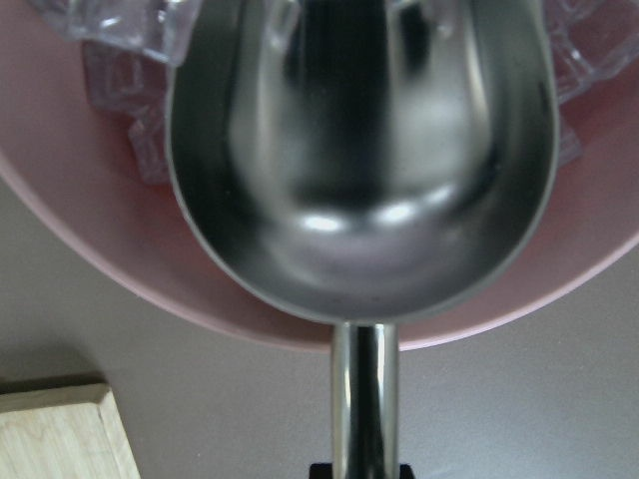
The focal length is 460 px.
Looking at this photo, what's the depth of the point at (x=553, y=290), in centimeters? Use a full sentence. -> The point at (x=553, y=290) is at a depth of 13.9 centimeters.
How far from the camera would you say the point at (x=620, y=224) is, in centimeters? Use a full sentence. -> Looking through the camera, the point at (x=620, y=224) is about 13.9 centimeters away.
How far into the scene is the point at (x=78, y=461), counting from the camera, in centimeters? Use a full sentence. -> Relative to the camera, the point at (x=78, y=461) sits at a depth of 23.7 centimeters.
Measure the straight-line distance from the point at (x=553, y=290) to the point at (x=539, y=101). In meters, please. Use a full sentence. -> Going straight from the point at (x=553, y=290) to the point at (x=539, y=101) covers 0.059 meters.
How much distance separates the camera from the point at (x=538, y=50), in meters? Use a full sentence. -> Along the camera's viewing axis, the point at (x=538, y=50) is 0.113 meters out.
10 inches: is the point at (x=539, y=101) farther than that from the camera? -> No.
